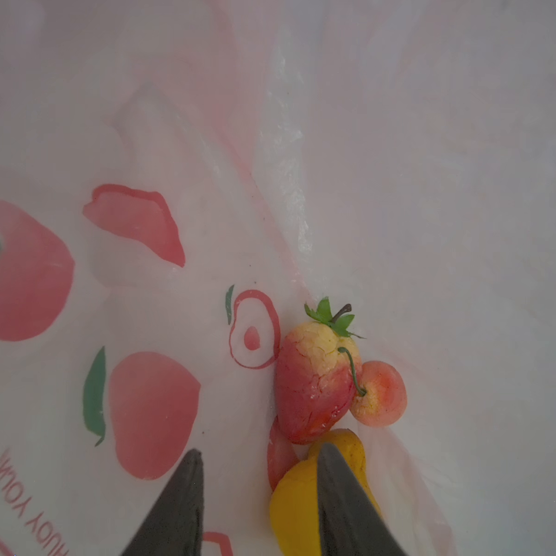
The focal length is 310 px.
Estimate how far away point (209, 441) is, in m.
0.183
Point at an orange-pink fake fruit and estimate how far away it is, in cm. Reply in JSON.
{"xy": [319, 356], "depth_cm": 19.9}
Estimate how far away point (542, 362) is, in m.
0.295
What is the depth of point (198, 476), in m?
0.084
